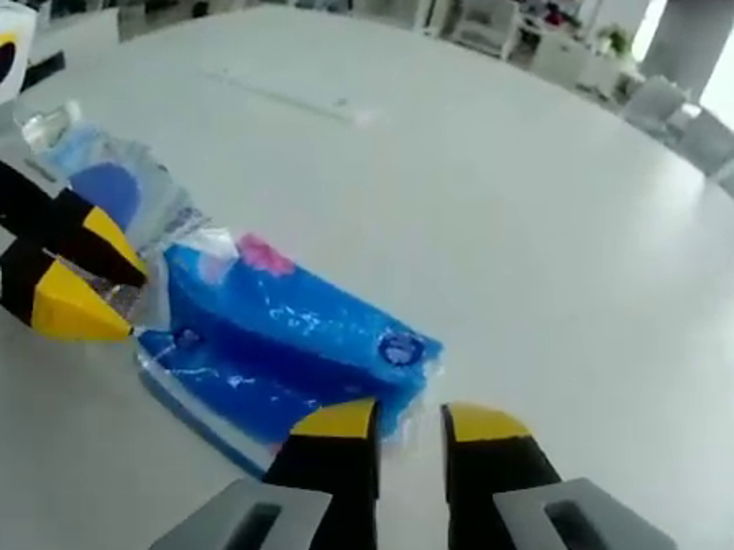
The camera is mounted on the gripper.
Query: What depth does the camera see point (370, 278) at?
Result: Somewhere near 21.3 centimetres.
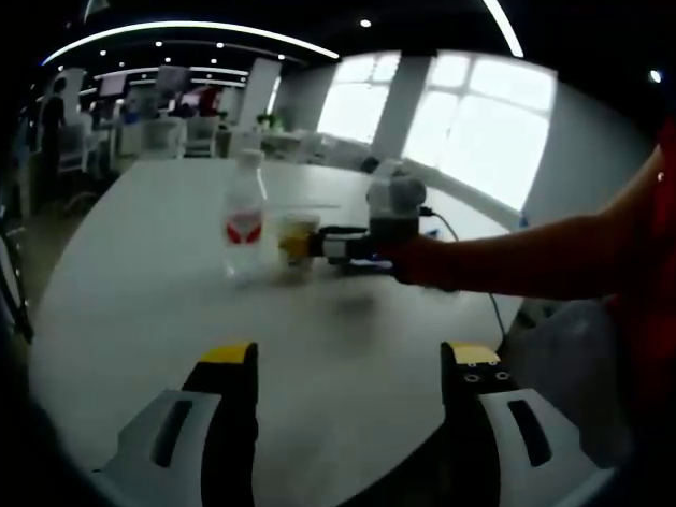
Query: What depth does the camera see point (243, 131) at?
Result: Somewhere near 257.6 centimetres.
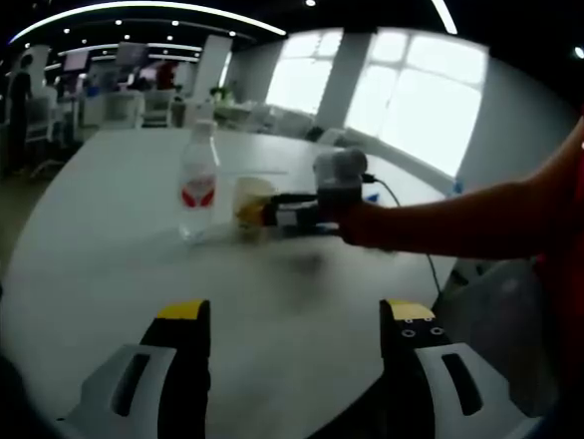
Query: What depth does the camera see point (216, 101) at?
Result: Somewhere near 282.4 centimetres.
